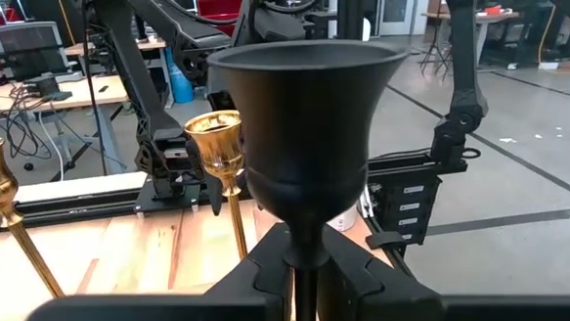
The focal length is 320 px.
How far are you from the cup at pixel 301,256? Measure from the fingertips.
3.1 centimeters
